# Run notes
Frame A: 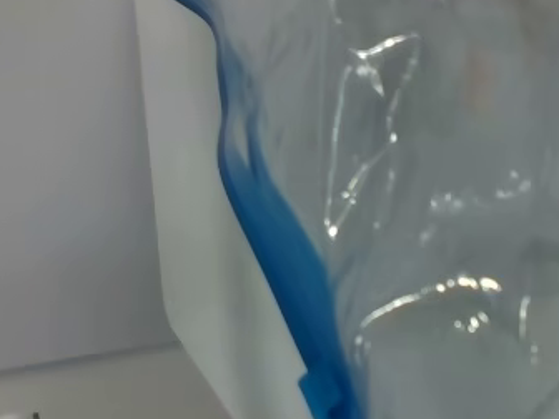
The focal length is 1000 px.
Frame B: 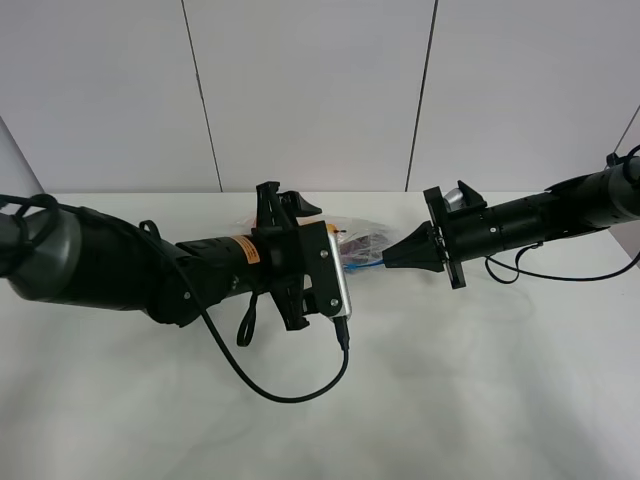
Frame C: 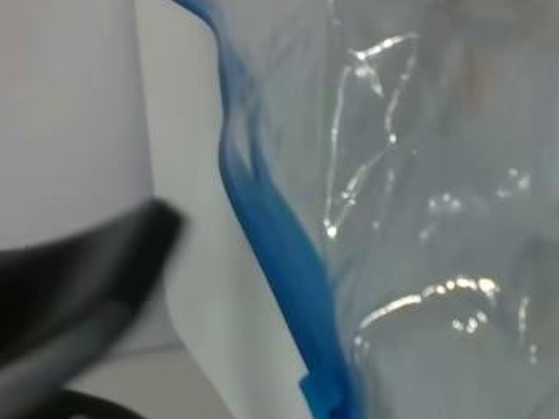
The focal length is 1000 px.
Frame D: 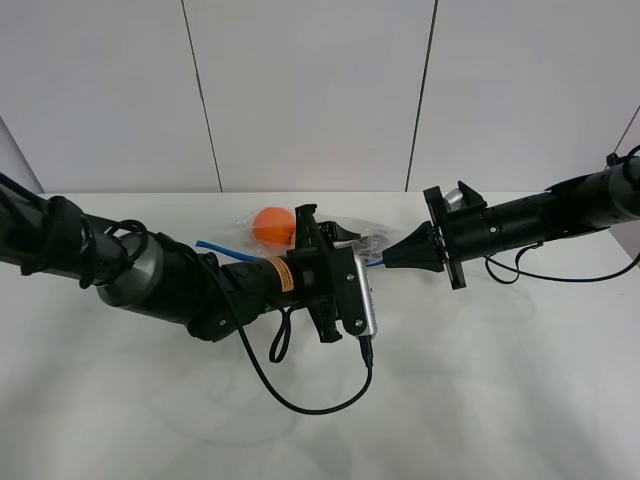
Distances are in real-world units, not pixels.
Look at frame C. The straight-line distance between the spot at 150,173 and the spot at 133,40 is 114 millimetres.
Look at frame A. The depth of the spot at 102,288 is 921 millimetres.
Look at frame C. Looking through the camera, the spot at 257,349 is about 607 millimetres away.
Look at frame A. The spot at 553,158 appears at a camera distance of 290 millimetres.
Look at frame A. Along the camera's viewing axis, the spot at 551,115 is 288 millimetres out.
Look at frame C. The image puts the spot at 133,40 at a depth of 819 millimetres.
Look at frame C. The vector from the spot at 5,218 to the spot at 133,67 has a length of 167 millimetres.
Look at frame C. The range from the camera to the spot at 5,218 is 854 millimetres.
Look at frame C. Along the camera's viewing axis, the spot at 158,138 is 778 millimetres out.
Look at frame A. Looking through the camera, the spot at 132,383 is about 1148 millimetres away.
